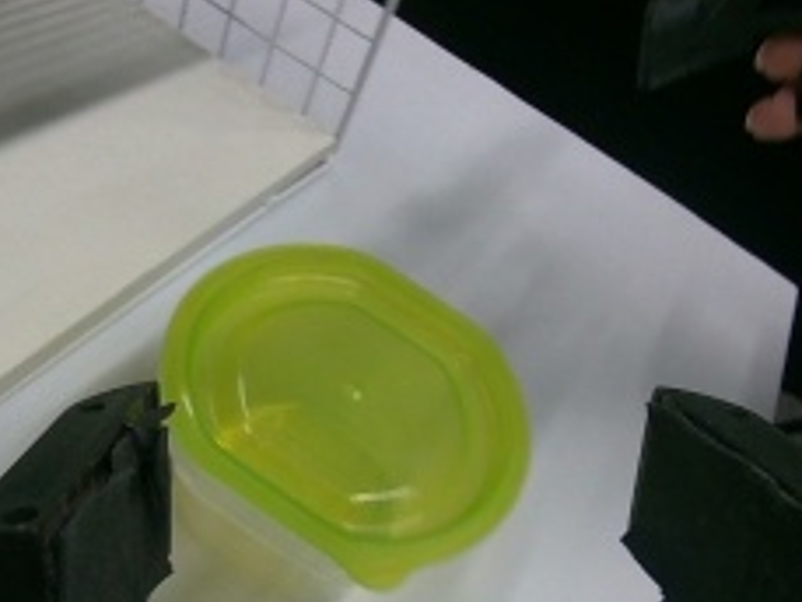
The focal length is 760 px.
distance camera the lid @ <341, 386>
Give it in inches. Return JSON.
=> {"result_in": 8.4}
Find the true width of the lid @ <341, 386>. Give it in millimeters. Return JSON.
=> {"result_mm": 100}
